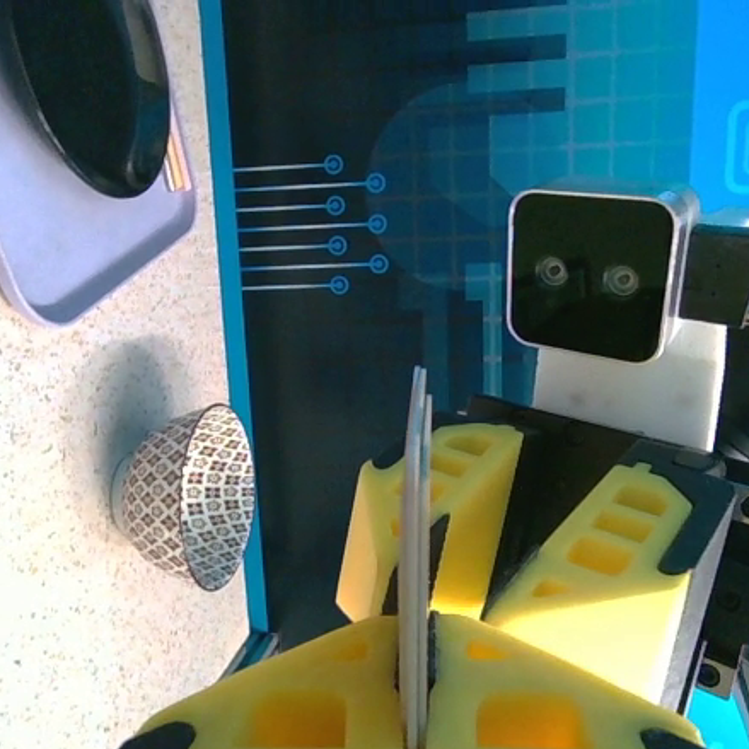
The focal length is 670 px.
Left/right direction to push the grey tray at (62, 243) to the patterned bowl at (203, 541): right.
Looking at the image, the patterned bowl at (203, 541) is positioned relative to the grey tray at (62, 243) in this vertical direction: down.
